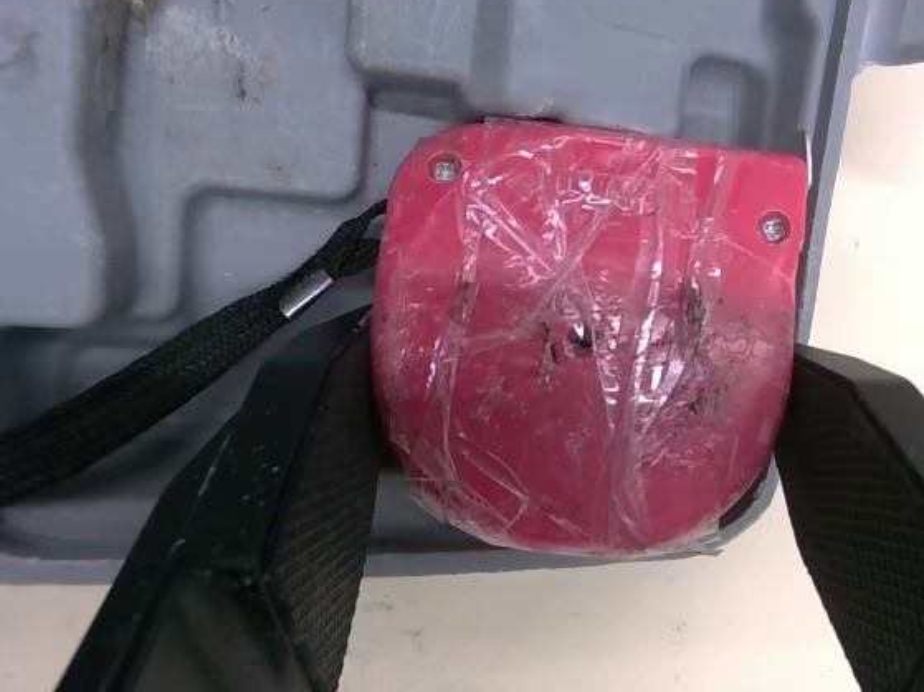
[INFO] the red tape measure aperture needed: 6 centimeters
[INFO] d(the red tape measure, the black strap): 5 centimeters
[INFO] depth to the red tape measure: 8 centimeters
[INFO] depth to the black strap: 9 centimeters
